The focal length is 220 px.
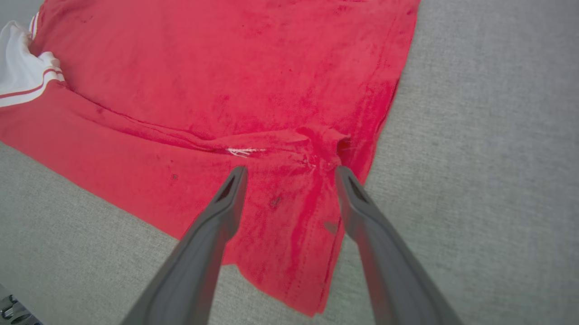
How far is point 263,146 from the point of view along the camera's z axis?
149 millimetres

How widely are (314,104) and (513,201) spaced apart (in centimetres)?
13.2

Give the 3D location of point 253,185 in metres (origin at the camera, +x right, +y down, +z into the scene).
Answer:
(-0.023, 0.017, 0.147)

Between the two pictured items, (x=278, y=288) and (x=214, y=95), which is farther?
(x=214, y=95)

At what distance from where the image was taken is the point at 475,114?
0.138 m

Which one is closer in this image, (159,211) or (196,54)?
(159,211)

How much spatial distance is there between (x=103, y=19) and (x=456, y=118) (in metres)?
0.360

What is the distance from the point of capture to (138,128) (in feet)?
0.587

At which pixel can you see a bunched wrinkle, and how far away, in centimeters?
(323, 144), 14.1 centimeters

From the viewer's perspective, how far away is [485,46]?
6.02 inches

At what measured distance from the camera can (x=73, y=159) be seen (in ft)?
0.611

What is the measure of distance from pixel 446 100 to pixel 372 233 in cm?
12.2

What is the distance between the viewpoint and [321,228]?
13.3 cm

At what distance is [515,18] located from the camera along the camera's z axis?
0.158 metres

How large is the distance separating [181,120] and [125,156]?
5.4 cm

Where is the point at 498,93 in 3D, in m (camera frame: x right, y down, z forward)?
(0.139, -0.044, 0.141)

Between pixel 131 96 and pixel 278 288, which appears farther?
pixel 131 96

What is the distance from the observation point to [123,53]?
0.693 feet
